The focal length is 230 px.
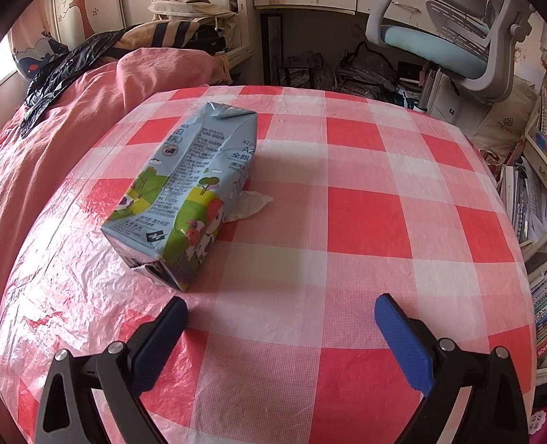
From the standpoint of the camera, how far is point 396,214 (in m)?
0.14

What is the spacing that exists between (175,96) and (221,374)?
0.35 m

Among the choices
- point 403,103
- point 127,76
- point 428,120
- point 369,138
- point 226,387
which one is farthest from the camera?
point 403,103

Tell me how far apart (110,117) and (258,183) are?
298 mm

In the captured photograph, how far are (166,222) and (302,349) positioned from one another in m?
0.09

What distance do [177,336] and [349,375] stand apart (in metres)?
0.08

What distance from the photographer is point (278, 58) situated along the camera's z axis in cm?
111.9

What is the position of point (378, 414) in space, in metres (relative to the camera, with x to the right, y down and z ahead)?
(0.049, 0.091, 0.070)

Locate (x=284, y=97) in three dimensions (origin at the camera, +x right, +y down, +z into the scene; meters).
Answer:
(0.013, -0.156, 0.255)

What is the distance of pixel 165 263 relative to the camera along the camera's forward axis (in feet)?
0.28

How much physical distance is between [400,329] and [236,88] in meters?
0.33

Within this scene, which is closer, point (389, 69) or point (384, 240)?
point (384, 240)

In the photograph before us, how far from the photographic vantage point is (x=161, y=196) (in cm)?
11.2

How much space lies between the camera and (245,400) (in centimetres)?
8.1

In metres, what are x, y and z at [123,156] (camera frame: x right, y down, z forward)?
(-0.163, -0.073, 0.202)

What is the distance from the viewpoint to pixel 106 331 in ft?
0.32

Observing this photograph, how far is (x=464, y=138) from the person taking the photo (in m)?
0.21

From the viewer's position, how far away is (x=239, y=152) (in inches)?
5.43

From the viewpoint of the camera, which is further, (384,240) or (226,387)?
(384,240)

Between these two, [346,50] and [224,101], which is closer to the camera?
[224,101]

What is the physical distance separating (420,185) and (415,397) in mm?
156

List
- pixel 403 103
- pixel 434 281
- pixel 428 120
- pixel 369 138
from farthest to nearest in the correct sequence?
pixel 403 103 → pixel 428 120 → pixel 369 138 → pixel 434 281

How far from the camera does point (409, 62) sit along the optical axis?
97.7 cm
